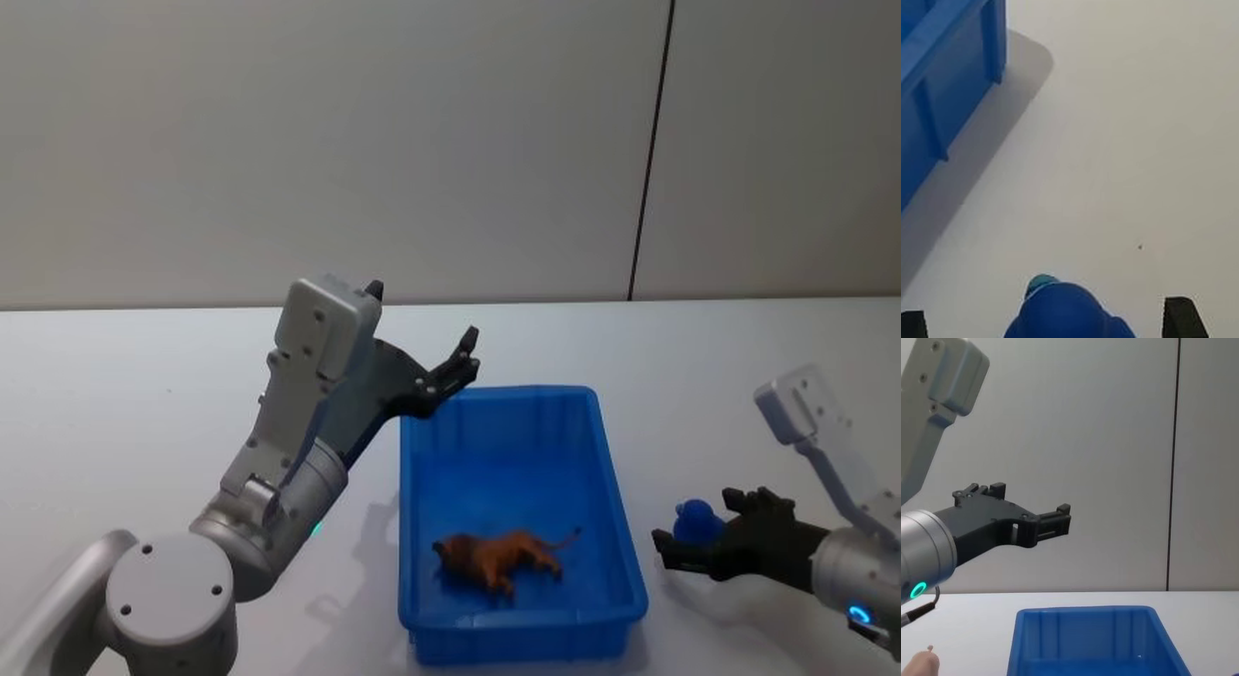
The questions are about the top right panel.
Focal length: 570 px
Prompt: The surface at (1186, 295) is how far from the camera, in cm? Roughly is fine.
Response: 21 cm or so.

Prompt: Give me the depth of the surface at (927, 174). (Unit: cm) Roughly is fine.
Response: It's roughly 23 cm from the lens.

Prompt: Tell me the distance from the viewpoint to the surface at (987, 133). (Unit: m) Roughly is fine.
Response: Somewhere near 0.25 m.

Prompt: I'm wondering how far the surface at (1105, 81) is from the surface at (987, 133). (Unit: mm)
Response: About 62 mm.

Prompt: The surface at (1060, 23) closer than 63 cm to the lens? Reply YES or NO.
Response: YES.

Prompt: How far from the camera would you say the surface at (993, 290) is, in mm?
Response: Estimated at 208 mm.

